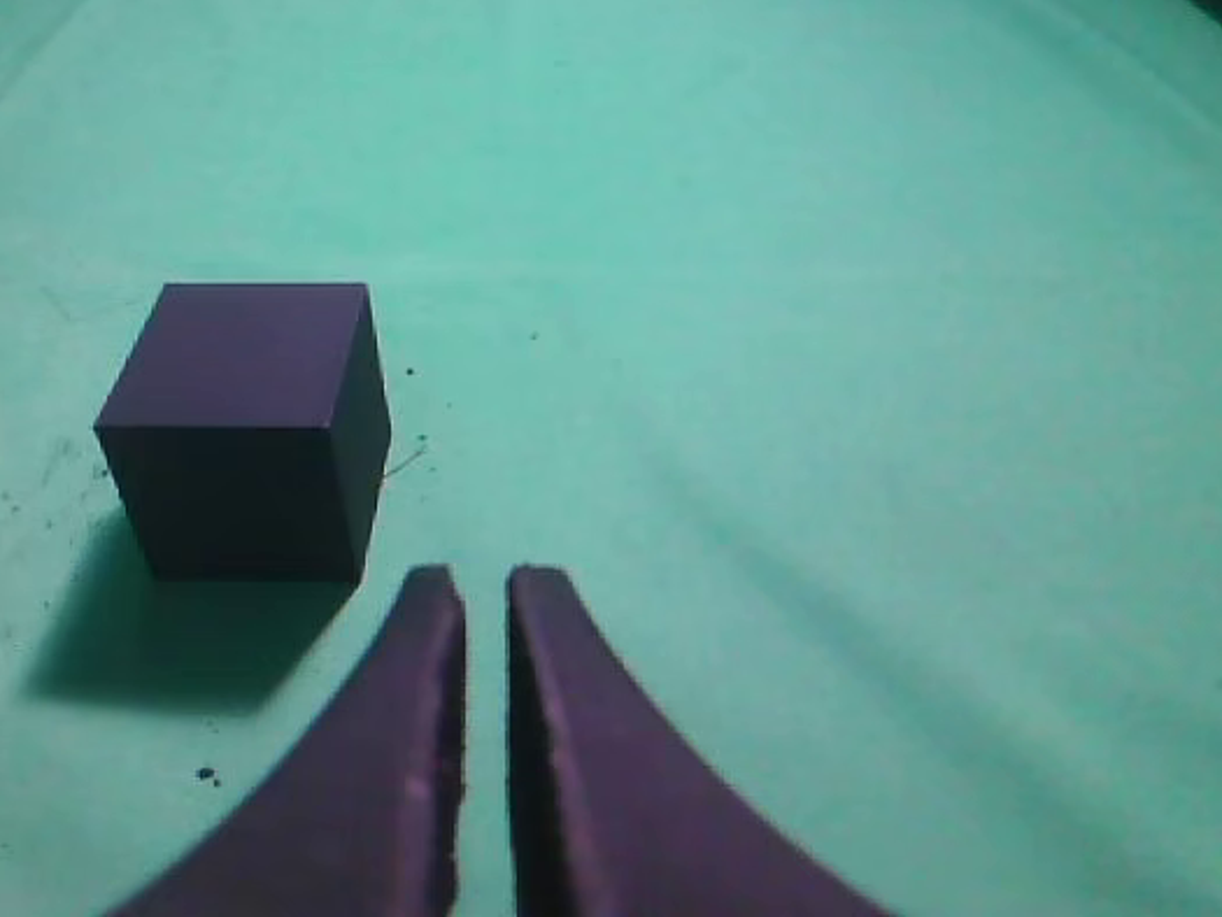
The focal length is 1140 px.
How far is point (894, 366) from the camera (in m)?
0.340
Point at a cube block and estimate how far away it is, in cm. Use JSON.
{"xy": [245, 427], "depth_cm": 25.8}
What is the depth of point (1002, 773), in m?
0.237
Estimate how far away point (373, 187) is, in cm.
44.7
